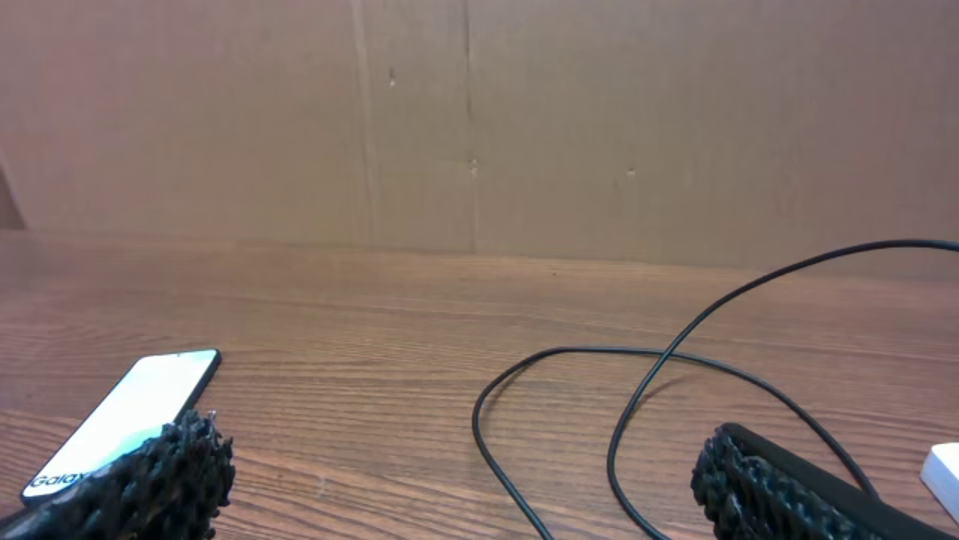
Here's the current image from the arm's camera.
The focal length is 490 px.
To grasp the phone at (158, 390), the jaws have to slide left.
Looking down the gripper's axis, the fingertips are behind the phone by 25.1 cm.
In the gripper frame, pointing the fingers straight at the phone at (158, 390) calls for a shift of 26.7 cm to the left and 19.0 cm down.
